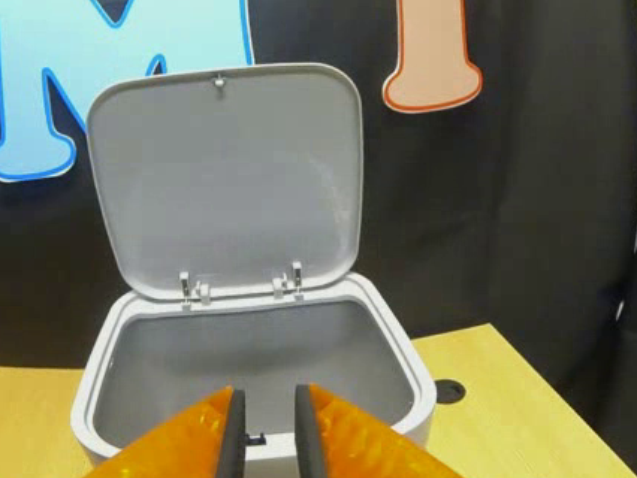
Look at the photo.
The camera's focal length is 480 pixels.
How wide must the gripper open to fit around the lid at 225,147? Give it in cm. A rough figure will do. Maybe 19 cm.
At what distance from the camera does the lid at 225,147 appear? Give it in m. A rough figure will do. Estimated at 0.32 m.
